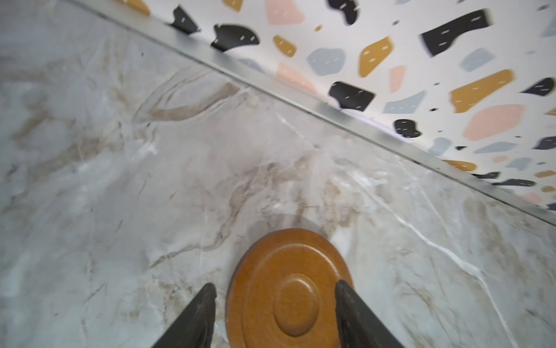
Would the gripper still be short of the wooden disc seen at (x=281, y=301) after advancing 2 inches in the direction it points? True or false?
false
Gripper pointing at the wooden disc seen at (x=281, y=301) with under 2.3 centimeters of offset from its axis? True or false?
false
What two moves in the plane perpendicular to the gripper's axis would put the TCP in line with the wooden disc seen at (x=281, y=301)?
right 0.2 inches and down 2.2 inches
